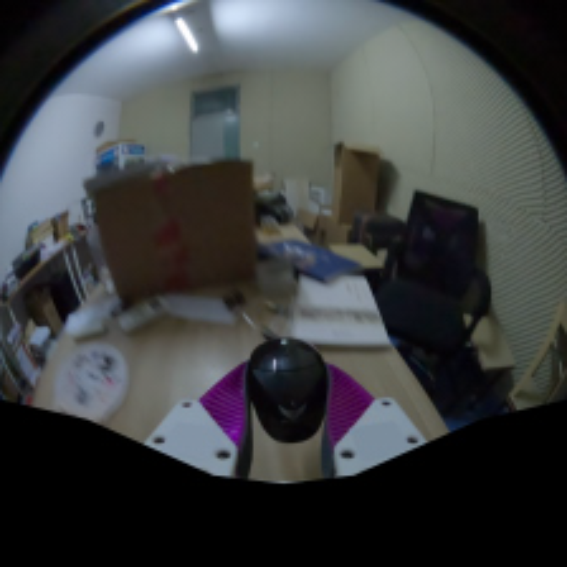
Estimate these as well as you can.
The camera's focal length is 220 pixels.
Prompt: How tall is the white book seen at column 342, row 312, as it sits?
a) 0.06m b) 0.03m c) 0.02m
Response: c) 0.02m

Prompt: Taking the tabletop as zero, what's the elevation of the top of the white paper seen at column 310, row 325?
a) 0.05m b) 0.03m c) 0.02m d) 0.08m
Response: c) 0.02m

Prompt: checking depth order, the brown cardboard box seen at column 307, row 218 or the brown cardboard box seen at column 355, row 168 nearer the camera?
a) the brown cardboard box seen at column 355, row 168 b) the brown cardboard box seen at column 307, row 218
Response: a) the brown cardboard box seen at column 355, row 168

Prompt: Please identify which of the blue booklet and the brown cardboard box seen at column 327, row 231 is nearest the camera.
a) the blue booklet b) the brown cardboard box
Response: a) the blue booklet

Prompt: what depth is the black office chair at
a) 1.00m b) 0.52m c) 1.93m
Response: a) 1.00m

